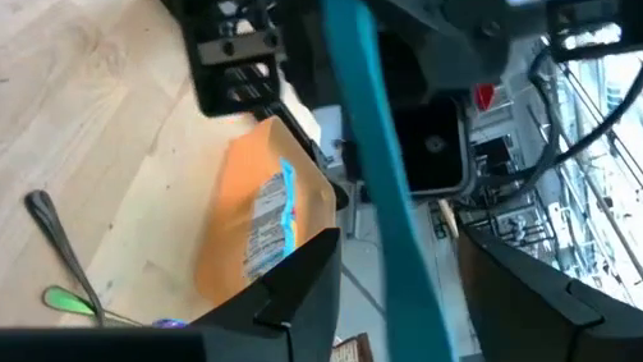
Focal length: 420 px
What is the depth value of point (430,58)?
Somewhere near 5.1 in.

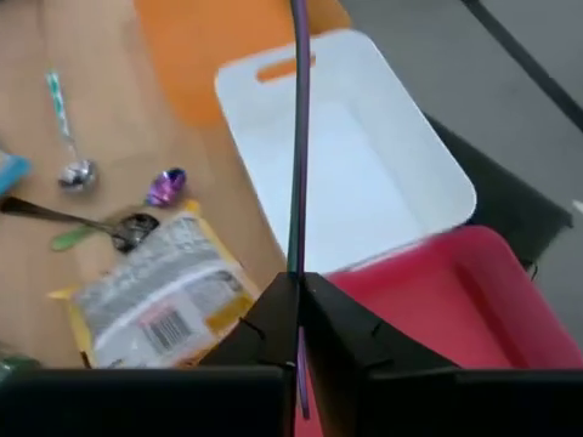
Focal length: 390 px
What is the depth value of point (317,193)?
Somewhere near 14.3 in.

